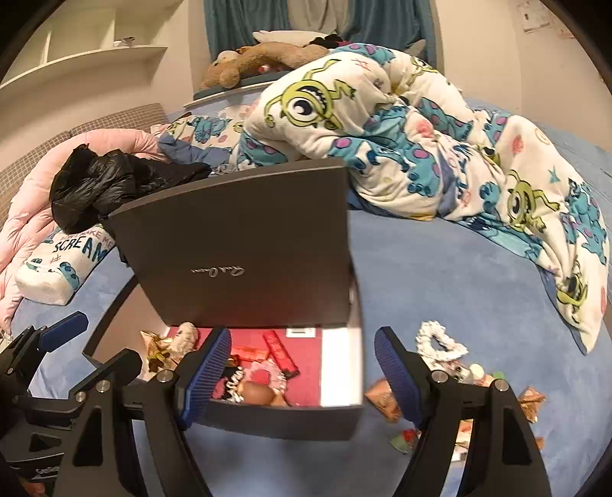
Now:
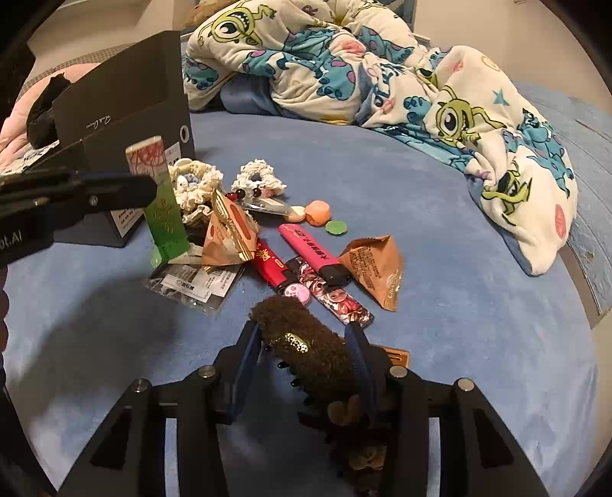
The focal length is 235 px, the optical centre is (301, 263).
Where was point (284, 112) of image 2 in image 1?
[371, 207]
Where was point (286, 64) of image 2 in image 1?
[376, 158]
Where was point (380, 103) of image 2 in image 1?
[460, 195]
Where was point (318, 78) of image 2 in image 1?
[405, 173]
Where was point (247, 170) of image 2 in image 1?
[426, 333]
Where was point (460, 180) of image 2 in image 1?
[537, 276]
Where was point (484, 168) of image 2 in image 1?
[553, 262]
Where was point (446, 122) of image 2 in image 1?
[513, 207]
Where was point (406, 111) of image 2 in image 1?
[482, 201]
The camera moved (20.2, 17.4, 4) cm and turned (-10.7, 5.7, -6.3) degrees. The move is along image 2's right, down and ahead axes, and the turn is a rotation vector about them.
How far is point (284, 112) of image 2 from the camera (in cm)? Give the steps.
In image 1: (371, 207)
Lens distortion: too large to triangulate
Depth ≈ 54.5 cm
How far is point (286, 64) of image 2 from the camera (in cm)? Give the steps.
In image 1: (376, 158)
Lens distortion: too large to triangulate
Depth ≈ 42.5 cm
